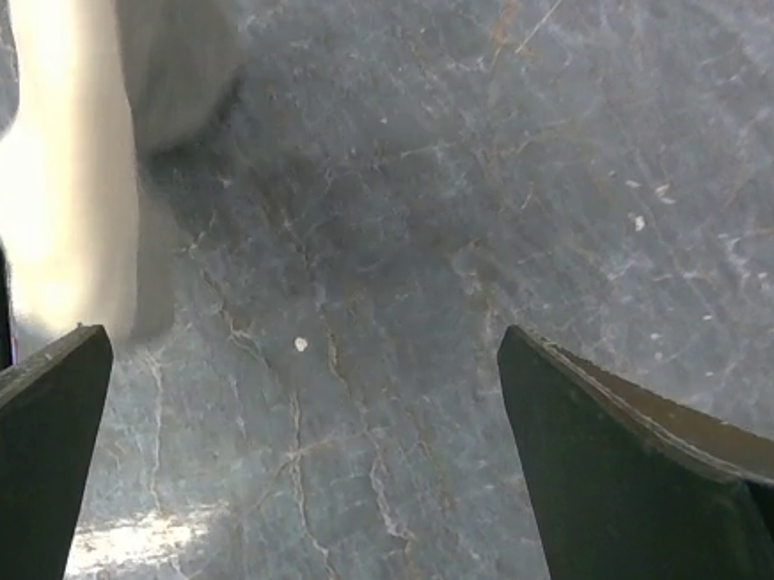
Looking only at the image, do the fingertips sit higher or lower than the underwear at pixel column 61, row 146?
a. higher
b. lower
b. lower

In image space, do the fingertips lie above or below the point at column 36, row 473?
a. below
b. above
b. above

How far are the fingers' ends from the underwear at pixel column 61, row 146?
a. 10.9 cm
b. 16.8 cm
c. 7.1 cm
c. 7.1 cm

